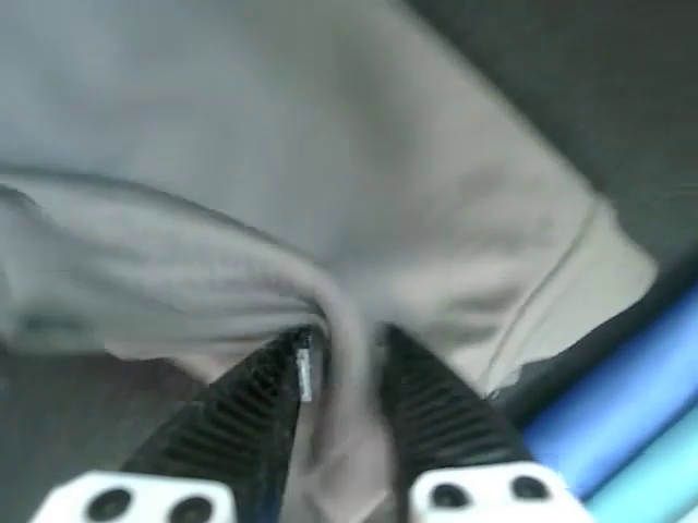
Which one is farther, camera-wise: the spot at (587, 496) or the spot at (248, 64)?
The spot at (587, 496).

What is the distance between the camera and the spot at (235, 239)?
~135mm.

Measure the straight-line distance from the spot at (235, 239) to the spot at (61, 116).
~54mm.

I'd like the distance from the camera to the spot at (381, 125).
~138mm.

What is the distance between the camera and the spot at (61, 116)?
~130mm.

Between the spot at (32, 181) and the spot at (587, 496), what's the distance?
~202mm.

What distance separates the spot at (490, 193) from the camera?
~146mm.

